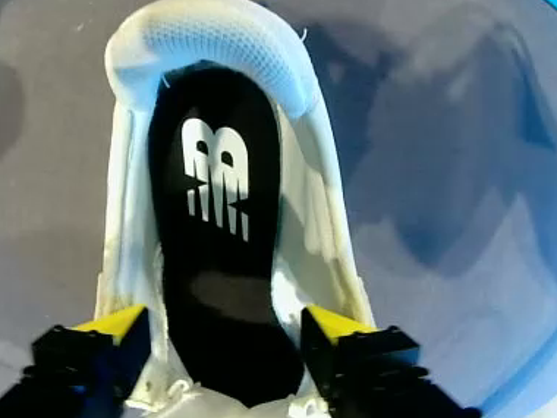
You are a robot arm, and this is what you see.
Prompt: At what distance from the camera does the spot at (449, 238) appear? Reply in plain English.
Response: Maybe 8.1 inches.

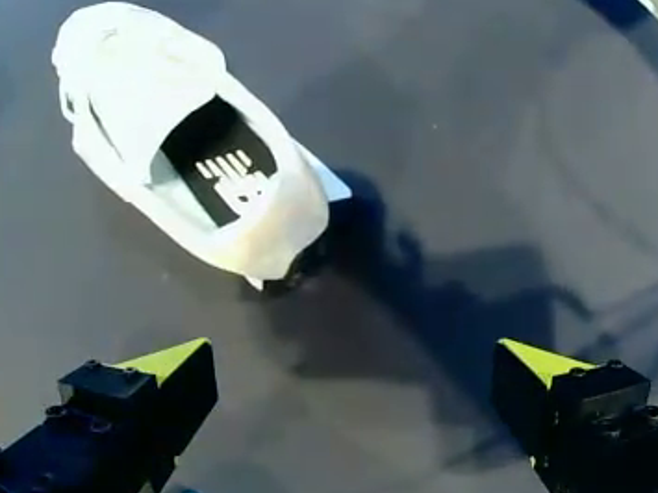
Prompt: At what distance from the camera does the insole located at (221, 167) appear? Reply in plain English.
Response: Maybe 9.5 inches.

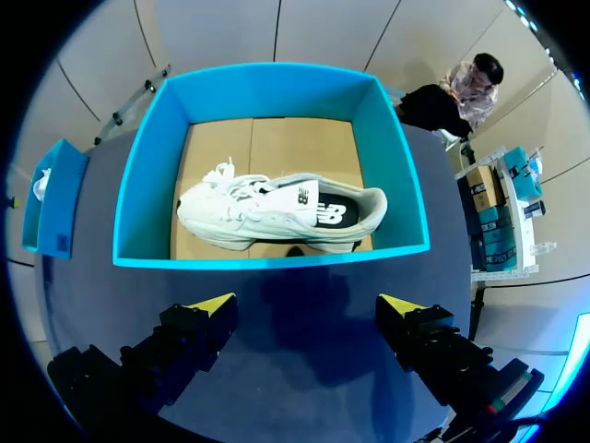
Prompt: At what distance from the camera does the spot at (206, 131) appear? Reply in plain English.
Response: Maybe 12.6 inches.

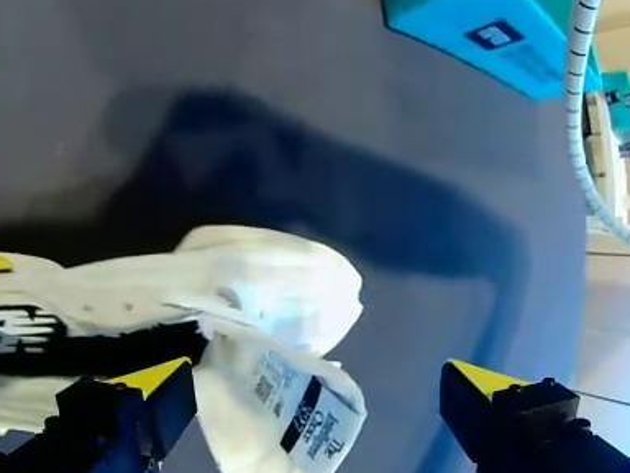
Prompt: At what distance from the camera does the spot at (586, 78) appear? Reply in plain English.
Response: Maybe 13.8 inches.

